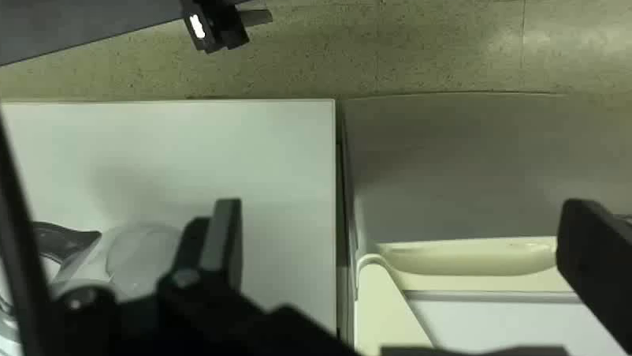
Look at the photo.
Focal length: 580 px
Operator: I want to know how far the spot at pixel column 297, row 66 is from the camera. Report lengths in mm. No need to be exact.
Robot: 1294 mm.
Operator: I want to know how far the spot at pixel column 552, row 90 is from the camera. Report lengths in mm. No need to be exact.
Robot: 1254 mm.
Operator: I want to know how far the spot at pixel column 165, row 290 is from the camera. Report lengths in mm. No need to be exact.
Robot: 112 mm.
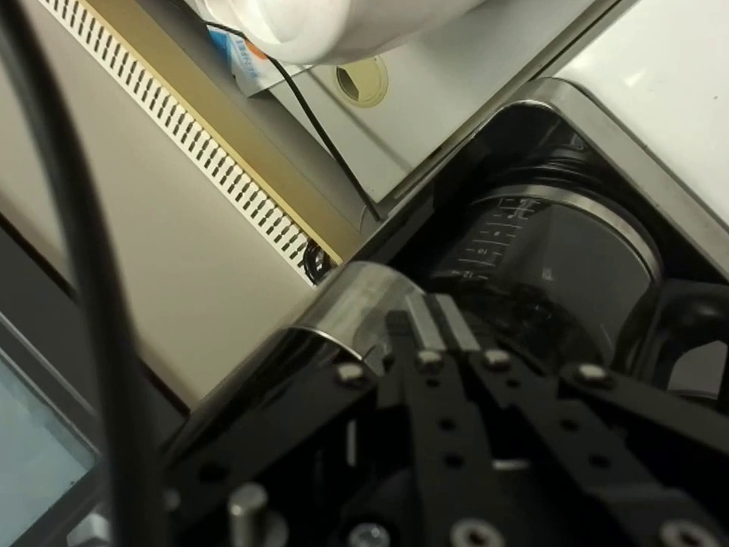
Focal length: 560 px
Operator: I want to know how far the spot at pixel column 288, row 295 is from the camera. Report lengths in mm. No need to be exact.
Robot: 610 mm.
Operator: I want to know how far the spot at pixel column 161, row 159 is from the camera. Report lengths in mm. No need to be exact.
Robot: 610 mm.
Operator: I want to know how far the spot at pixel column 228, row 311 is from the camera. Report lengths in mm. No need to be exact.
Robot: 582 mm.
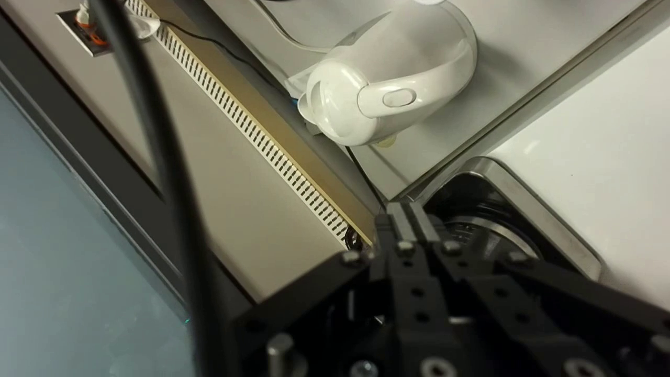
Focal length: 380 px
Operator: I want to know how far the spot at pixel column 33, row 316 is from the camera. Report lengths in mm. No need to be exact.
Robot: 575 mm.
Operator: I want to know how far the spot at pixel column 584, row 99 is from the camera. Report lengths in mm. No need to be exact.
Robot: 378 mm.
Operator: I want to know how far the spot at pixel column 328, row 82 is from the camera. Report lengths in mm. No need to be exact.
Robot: 438 mm.
